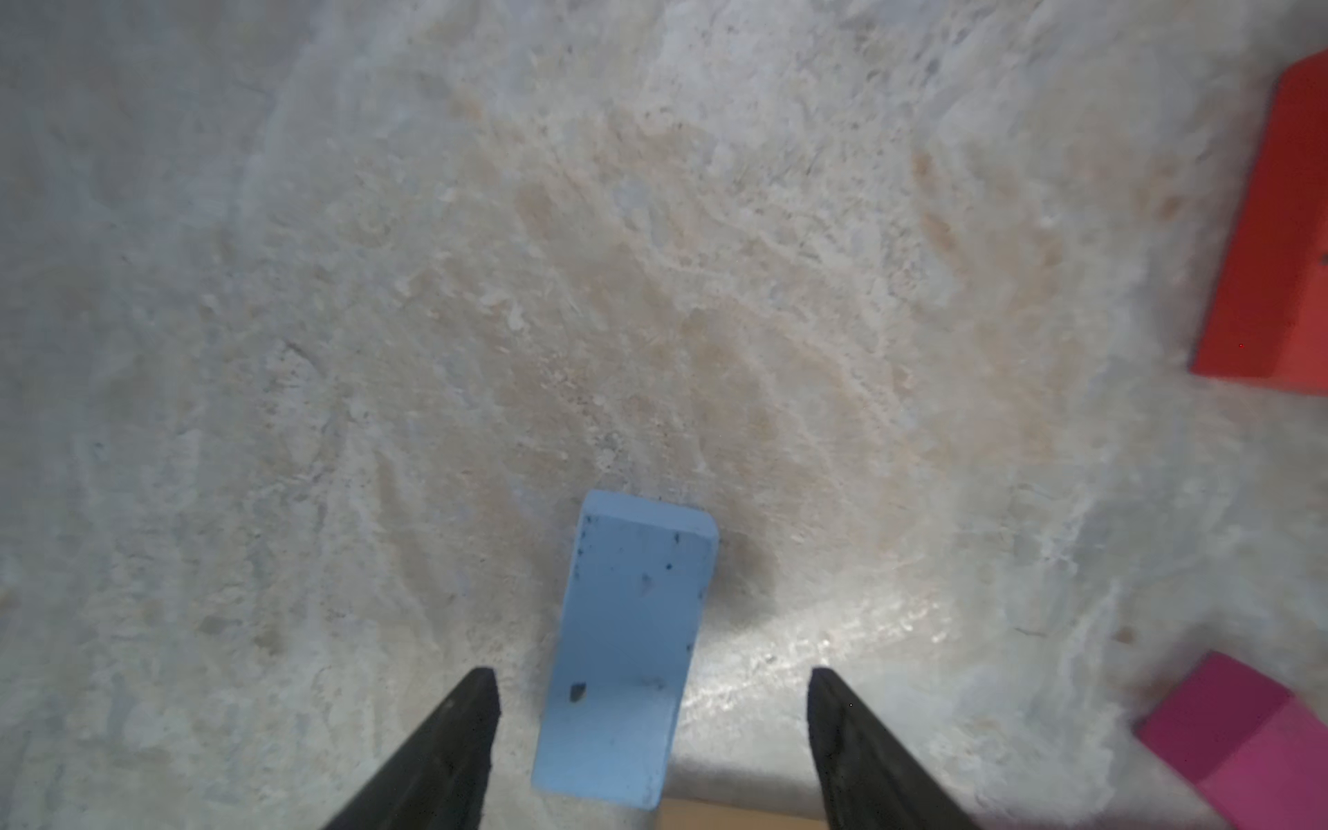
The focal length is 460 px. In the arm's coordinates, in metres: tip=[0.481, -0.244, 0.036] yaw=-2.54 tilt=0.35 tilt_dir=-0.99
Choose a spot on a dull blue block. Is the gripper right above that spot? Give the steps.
Dull blue block: at (647, 546)
Spot straight below the gripper: (655, 685)
Error right in the image: about -0.001 m
Error up in the image: about 0.029 m
Image right, in the arm's axes = (cos(yaw), sin(yaw)) = (cos(-2.54), sin(-2.54)) = (-0.824, -0.566)
Image up, in the arm's axes = (-sin(yaw), cos(yaw)) = (0.566, -0.824)
Move = error right * image right + error up * image up = -0.001 * (-0.824, -0.566) + 0.029 * (0.566, -0.824) = (0.017, -0.023) m
Target = tip + move = (0.481, -0.244) + (0.017, -0.023) = (0.498, -0.267) m
Distance to move = sqrt(0.017^2 + (-0.023)^2) = 0.029 m
Lined up (within 0.02 m)? 0.029 >= 0.02, so no
